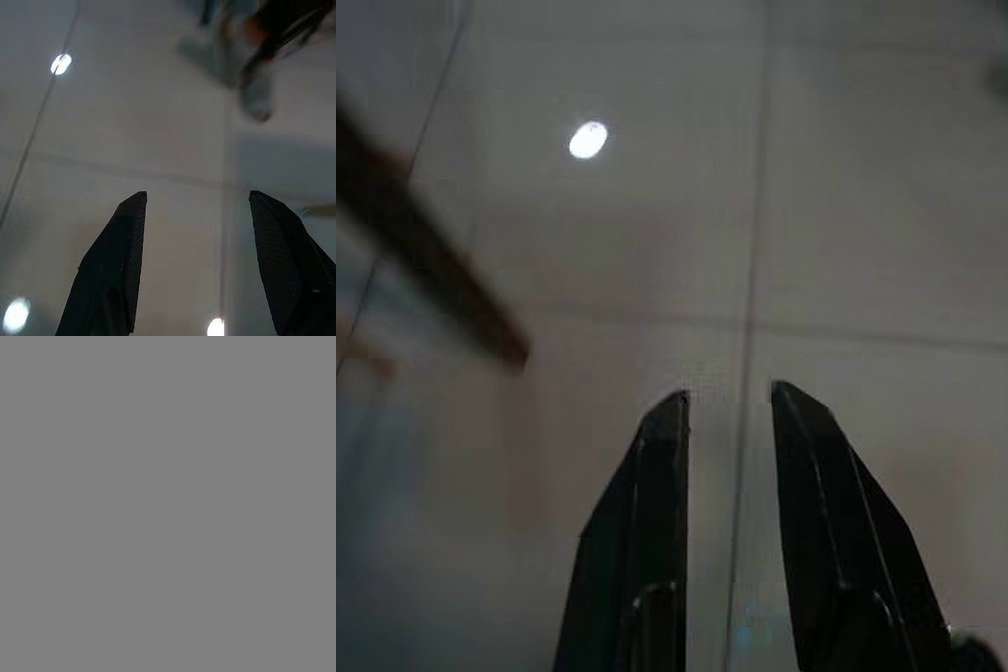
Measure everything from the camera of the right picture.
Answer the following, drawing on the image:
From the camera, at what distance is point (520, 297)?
33.43 inches

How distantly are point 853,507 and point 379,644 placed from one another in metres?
0.96

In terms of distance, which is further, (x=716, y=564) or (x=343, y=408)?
(x=343, y=408)

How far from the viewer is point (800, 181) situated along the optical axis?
86.9 cm

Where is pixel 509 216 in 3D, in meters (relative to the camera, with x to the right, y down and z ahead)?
(-0.249, -0.183, 0.881)

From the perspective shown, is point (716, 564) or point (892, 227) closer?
point (716, 564)

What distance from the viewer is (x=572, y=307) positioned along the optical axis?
2.751ft

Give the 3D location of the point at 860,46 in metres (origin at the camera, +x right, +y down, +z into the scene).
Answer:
(0.316, -0.486, 0.947)

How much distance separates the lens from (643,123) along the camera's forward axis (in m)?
0.93

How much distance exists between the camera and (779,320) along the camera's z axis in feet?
2.66

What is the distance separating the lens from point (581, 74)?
3.172ft

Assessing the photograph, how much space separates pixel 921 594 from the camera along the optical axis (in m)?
0.07

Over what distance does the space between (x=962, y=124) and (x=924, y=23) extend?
0.22 metres

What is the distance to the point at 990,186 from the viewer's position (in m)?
0.84

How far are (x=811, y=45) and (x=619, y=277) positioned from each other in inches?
20.62

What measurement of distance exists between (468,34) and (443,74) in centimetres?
10.0

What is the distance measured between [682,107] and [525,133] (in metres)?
0.26

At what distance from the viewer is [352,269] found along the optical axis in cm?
88.1

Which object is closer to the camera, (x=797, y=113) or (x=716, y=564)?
(x=716, y=564)

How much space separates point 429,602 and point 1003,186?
103.9 cm

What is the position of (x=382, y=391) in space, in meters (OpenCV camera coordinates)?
(-0.420, 0.080, 0.841)
